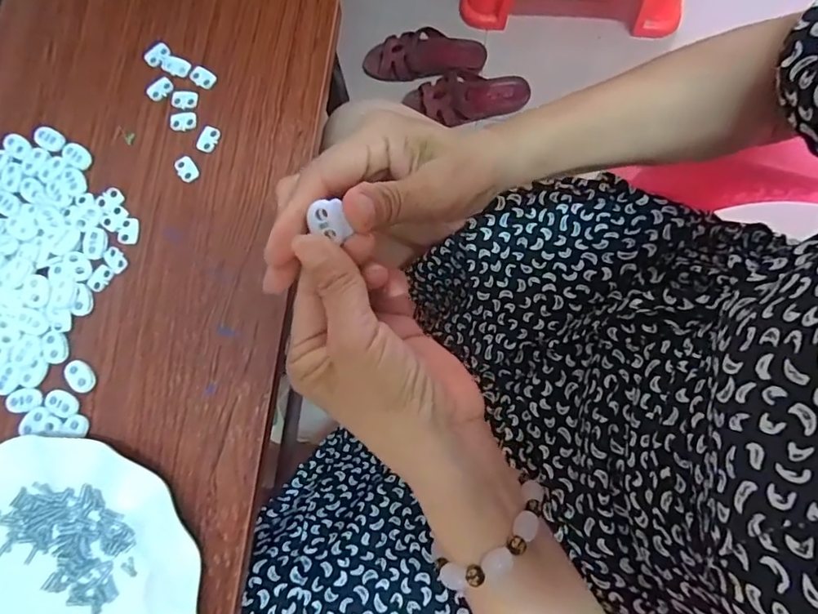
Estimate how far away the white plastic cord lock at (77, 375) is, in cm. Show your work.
Opposite edges: (79, 360), (79, 393)
Real span ≈ 2.2 cm
Span in pixels = 393 - 360 = 33 px
Focal length ≈ 510 px
Depth = focal length × real span / span in pixels = 510 × 2.2 / 33 = 34.0 cm
